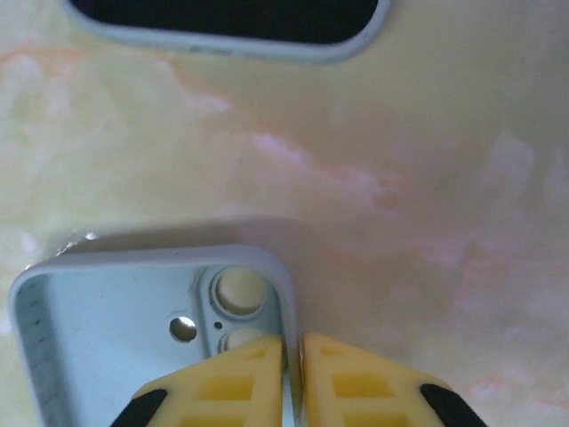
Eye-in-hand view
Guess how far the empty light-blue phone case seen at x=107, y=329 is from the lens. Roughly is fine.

10cm

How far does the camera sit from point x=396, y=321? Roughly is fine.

10cm

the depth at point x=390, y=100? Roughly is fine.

9cm

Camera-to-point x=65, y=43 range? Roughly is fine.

9cm

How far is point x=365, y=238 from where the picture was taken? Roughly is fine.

9cm

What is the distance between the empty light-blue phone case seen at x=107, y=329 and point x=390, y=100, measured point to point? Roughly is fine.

10cm

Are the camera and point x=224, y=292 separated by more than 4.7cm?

yes

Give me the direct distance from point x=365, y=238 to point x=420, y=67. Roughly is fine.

4cm

